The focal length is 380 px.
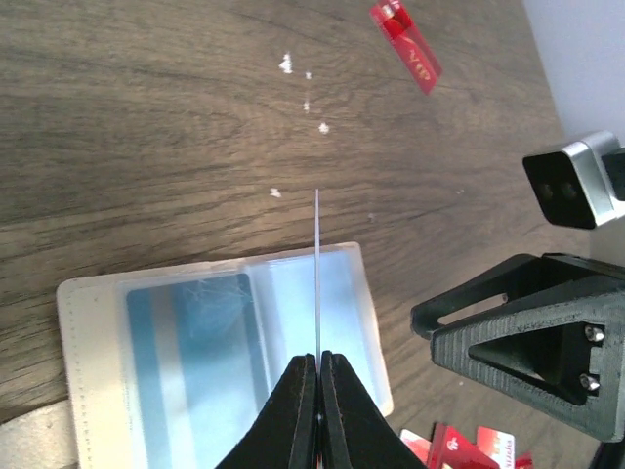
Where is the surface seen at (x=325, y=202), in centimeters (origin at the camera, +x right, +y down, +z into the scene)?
(0.6, -2.1, 23.4)

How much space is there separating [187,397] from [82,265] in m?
0.066

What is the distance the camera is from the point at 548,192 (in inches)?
7.85

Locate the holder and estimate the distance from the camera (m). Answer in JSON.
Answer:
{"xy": [196, 342], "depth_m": 0.159}

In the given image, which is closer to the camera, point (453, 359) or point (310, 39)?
point (453, 359)

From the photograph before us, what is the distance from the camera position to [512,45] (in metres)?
0.499

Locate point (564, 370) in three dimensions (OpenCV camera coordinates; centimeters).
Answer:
(11.1, 5.9, 16.9)

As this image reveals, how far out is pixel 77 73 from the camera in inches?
6.31

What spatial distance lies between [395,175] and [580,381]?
0.563ft

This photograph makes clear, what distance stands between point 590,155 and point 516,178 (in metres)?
0.274

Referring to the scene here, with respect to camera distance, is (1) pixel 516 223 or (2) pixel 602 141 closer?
(2) pixel 602 141

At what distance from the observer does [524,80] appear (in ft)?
1.645

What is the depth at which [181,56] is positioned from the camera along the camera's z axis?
193mm

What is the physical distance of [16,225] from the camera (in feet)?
0.450

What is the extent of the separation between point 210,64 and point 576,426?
24.3 centimetres

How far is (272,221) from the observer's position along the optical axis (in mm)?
208

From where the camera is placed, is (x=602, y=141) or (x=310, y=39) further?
(x=310, y=39)

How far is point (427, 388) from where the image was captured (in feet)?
0.851
